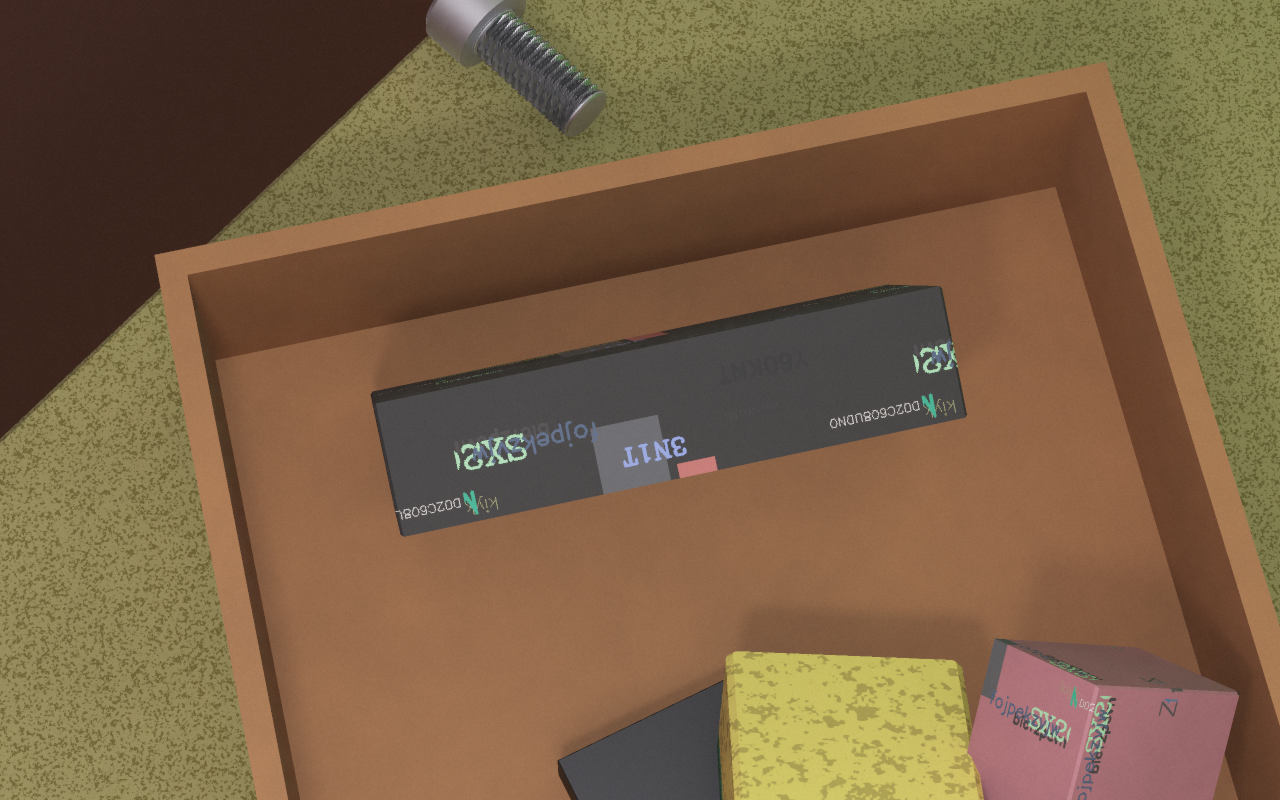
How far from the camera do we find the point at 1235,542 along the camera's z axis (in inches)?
36.53

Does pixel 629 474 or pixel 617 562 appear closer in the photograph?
pixel 629 474

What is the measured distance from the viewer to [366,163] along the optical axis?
1050 millimetres

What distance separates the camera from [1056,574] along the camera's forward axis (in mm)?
999

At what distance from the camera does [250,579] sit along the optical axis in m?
0.95

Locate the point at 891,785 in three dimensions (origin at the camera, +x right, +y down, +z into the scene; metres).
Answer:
(0.071, 0.109, 0.890)

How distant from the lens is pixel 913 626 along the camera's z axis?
3.257ft

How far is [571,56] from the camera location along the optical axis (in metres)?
1.06

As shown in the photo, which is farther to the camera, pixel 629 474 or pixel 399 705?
pixel 399 705

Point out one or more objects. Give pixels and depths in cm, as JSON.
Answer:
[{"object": "bolt", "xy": [516, 58], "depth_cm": 103.9}]

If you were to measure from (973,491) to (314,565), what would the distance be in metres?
0.21

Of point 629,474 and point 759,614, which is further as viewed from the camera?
point 759,614

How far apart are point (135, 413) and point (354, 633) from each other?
10.5cm

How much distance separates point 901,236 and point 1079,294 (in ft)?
0.20

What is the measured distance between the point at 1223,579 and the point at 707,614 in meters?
0.16

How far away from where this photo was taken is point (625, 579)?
997mm

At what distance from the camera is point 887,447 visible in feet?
3.33

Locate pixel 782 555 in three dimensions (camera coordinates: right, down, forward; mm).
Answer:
(45, 49, 1001)
